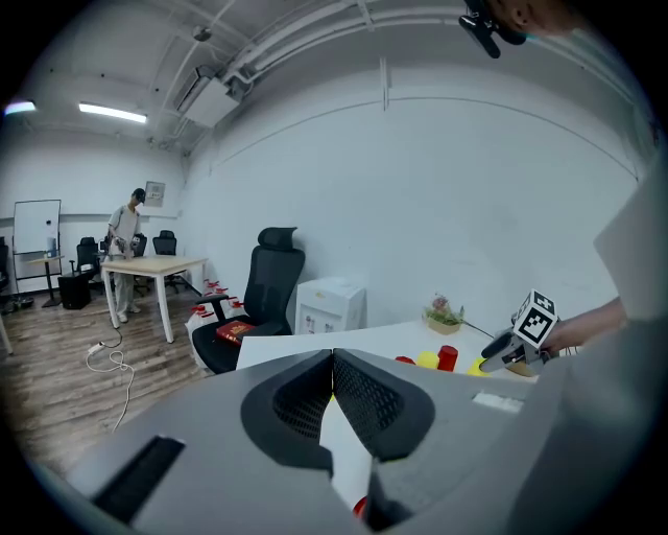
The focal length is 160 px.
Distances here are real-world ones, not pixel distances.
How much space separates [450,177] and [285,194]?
1174 millimetres

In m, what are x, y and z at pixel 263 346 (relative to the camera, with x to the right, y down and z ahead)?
(-0.199, 0.221, 0.404)

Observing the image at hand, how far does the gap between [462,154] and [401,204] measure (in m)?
0.49

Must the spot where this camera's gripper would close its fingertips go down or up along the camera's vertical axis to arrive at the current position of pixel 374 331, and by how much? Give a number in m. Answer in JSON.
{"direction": "down", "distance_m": 0.183}

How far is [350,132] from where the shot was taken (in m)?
0.92

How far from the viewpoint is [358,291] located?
84.0cm

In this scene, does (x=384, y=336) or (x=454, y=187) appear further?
(x=454, y=187)

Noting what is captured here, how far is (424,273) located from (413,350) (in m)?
0.49

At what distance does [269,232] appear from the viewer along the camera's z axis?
1.08 m

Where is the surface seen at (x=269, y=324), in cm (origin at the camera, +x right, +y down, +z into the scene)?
(-32.8, 28.6, 75.9)

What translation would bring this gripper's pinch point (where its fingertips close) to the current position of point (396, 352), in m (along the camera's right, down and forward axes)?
(0.186, 0.205, 0.327)

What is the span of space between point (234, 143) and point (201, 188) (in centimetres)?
111.4

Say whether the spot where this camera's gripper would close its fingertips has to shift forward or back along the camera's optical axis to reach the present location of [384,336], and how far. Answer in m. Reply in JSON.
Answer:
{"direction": "forward", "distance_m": 0.419}

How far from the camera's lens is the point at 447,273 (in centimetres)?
74.5

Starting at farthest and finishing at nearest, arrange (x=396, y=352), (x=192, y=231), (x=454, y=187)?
(x=192, y=231) > (x=454, y=187) > (x=396, y=352)

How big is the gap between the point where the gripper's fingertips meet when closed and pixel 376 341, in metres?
0.45

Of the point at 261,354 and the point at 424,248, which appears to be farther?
the point at 424,248

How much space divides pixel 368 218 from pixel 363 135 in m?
0.61

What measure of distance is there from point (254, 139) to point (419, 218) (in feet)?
6.36

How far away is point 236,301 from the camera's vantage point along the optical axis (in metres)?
1.26

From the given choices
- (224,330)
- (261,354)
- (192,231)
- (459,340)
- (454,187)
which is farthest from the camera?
(192,231)

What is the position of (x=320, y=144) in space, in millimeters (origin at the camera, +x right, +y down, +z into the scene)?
(-95, -956, 1027)

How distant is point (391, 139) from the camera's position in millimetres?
800

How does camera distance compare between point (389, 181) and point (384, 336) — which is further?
point (389, 181)

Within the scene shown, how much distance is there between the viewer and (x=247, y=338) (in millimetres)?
425

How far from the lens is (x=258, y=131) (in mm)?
1365

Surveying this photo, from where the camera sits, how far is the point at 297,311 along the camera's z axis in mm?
838
